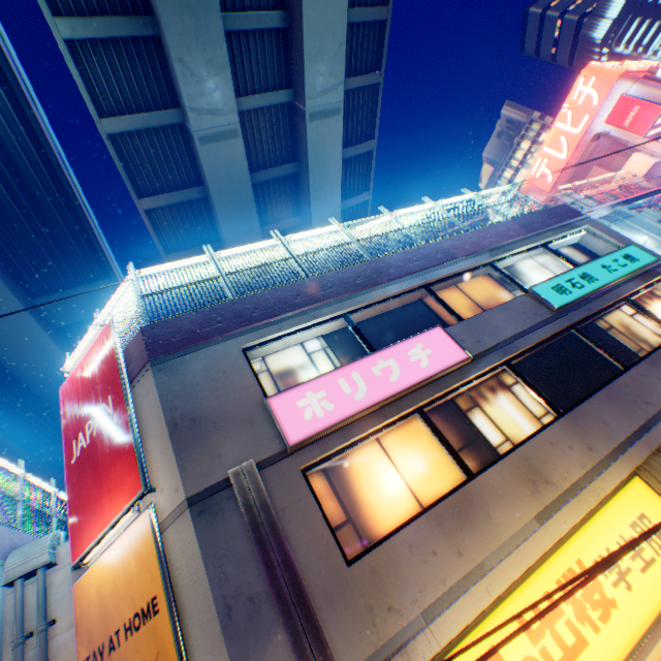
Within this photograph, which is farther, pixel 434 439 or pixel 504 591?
pixel 434 439

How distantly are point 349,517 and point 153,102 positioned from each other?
57.2 feet

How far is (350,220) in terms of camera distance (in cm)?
2469

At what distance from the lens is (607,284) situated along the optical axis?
10047mm

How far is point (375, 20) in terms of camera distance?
52.6ft

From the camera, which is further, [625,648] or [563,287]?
[563,287]

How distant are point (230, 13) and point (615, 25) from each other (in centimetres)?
10223

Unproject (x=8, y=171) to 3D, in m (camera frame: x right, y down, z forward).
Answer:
(-13.99, -6.89, 14.37)

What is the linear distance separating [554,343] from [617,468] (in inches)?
150

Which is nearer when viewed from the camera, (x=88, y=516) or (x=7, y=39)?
(x=88, y=516)

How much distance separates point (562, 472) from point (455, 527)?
2.46 metres

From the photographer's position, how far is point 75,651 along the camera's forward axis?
8375 millimetres

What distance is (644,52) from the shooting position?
68688 millimetres

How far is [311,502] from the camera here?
17.8 feet

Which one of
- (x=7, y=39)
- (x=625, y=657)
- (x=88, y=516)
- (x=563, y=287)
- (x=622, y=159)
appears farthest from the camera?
(x=622, y=159)

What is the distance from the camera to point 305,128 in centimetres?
1666

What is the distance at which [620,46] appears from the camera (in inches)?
2817

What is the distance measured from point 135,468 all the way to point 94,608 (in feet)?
7.69

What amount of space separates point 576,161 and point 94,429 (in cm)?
5100

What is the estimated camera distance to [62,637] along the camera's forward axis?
27.9 feet

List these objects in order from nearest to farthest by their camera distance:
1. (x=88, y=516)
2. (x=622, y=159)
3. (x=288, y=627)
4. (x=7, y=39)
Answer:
(x=288, y=627) < (x=88, y=516) < (x=7, y=39) < (x=622, y=159)

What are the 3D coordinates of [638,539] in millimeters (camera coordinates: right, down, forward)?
(2332, 1582, 2500)

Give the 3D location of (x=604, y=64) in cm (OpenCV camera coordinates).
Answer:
(3140, -3045, 3784)
